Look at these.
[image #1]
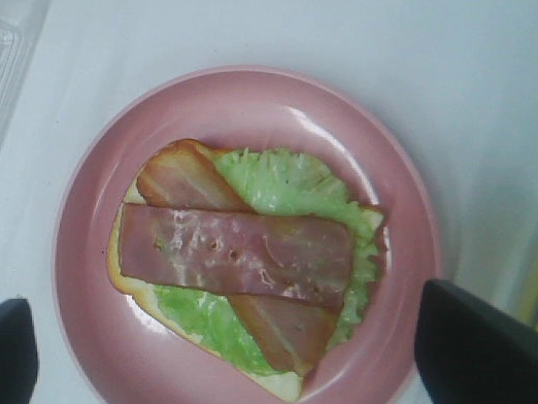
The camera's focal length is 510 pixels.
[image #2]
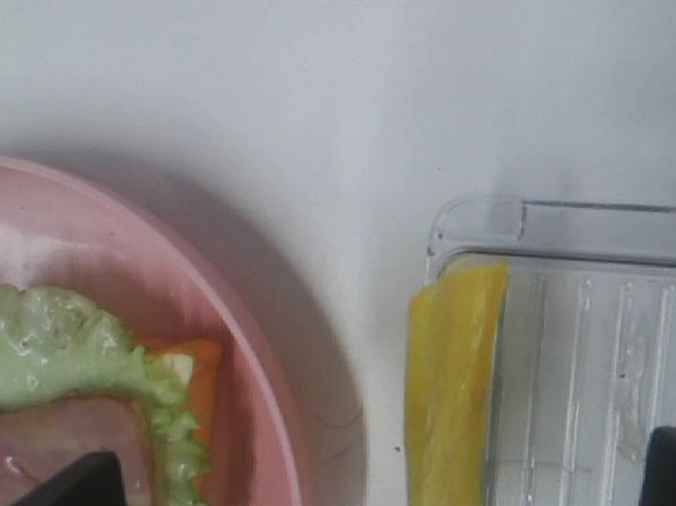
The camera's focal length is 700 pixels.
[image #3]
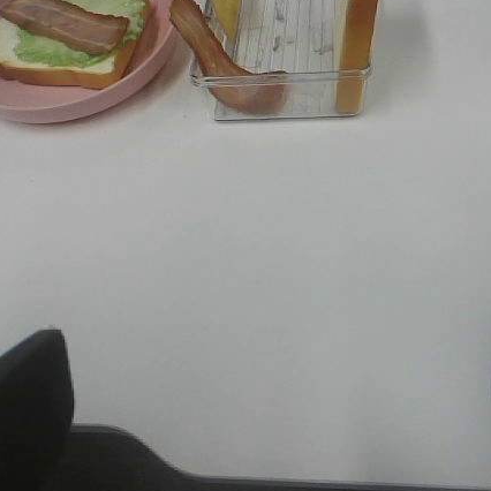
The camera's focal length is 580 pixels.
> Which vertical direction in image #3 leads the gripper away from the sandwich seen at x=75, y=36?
Down.
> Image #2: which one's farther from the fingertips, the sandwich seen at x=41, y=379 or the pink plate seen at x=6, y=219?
The pink plate.
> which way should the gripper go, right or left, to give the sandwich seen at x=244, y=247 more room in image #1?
Left.
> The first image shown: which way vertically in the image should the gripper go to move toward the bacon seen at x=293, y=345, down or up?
Down.
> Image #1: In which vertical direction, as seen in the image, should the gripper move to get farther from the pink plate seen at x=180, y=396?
Up.
